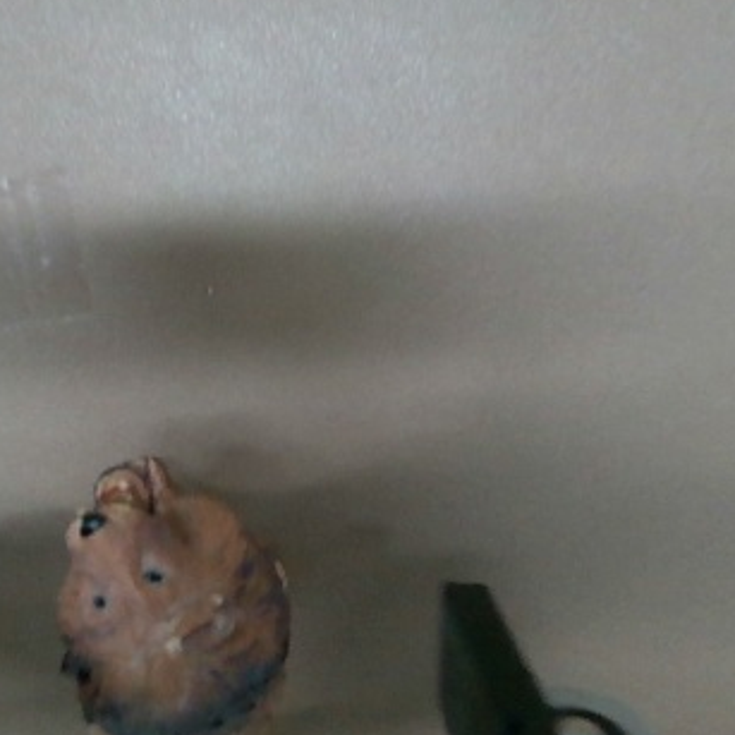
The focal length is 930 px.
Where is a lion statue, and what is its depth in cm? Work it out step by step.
Location: (175, 630)
Edges: (63, 641), (290, 641)
Size in the image = 290 - 63 = 227 px
Actual size ≈ 3.2 cm
Distance from the camera = focal length · actual size / size in the image = 930 · 3.2 / 227 = 13.1 cm
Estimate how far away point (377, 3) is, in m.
0.181
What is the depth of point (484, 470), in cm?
19.0
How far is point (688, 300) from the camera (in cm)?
18.7
